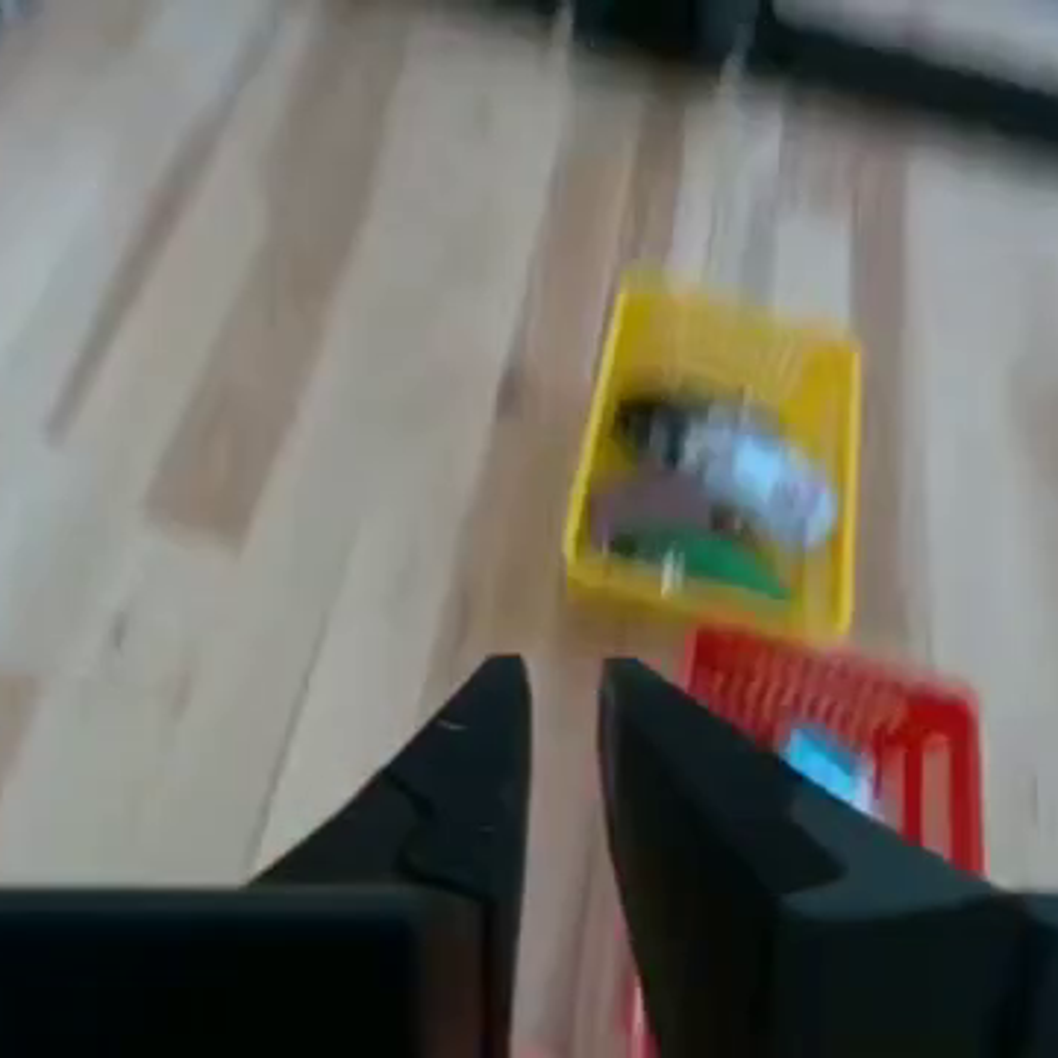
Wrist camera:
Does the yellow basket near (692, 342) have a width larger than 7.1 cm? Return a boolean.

True

